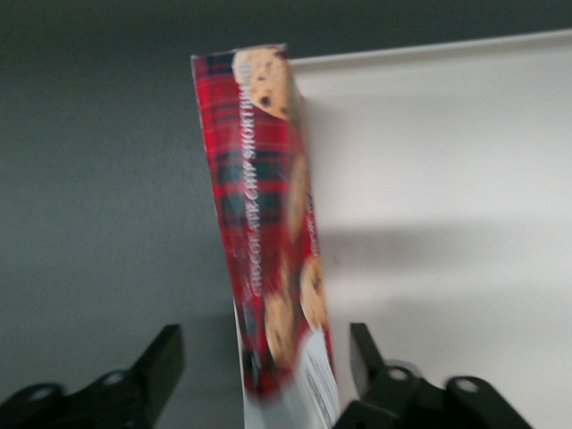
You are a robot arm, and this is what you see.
Am I right that the spot at (356, 47) is closer to the camera than the spot at (214, 63), or not?
no
What's the depth of the spot at (350, 152) in this frame in m? Leave out the unit.
0.241
From the camera, how far is the spot at (25, 342) in m? Leave out the unit.
0.252
I'd like the distance from the camera to the spot at (474, 323). Measure in m. Leave out the unit.
0.237
Tell me how far into the scene the spot at (474, 311) sits, measured from the camera. Measure in m. Leave out the unit.
0.237
Depth reading at the spot at (21, 206) in m? Leave out the unit.
0.250
Between the spot at (25, 342) and the spot at (474, 311), what's the distance in m? Leave out the unit.
0.321
